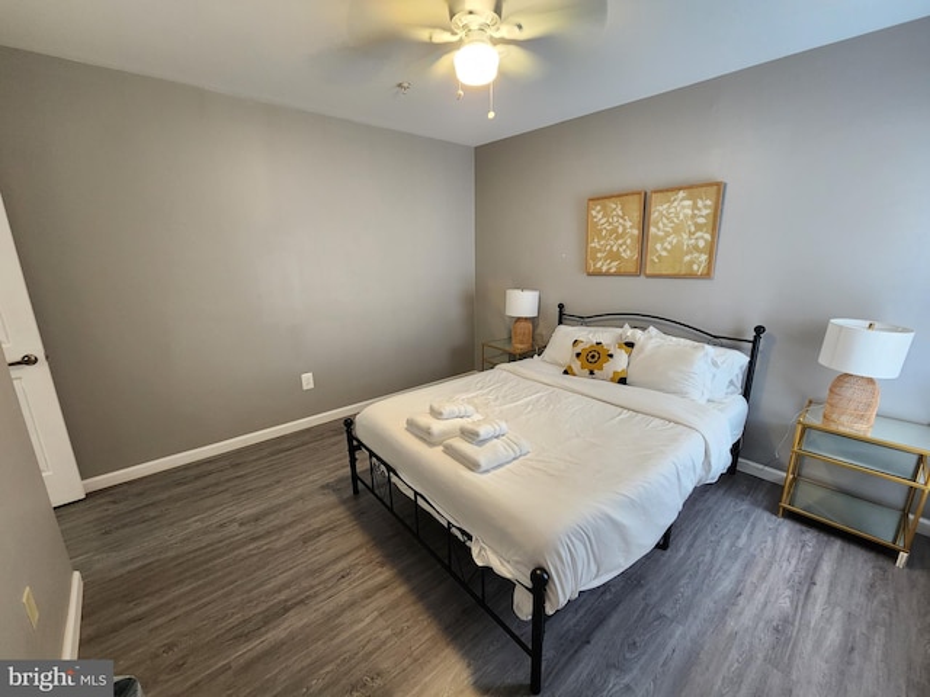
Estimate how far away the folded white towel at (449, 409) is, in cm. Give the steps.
Edge pixels: (429, 409), (475, 409)
True span ≈ 26.1 cm
Span in the image = 475 - 429 = 46 px
Focal length ≈ 380 px
Distance = focal length · true span / span in the image = 380 · 26.1 / 46 = 215.6 cm
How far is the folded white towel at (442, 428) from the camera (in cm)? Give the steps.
Edge pixels: (405, 427), (460, 432)
True span ≈ 28.7 cm
Span in the image = √((460 - 405)² + (432 - 427)²) = 55 px
Distance = focal length · true span / span in the image = 380 · 28.7 / 55 = 198.3 cm
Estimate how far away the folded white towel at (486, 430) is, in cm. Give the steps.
Edge pixels: (460, 436), (507, 425)
True span ≈ 23.8 cm
Span in the image = √((507 - 460)² + (436 - 425)²) = 48 px
Distance = focal length · true span / span in the image = 380 · 23.8 / 48 = 188.4 cm
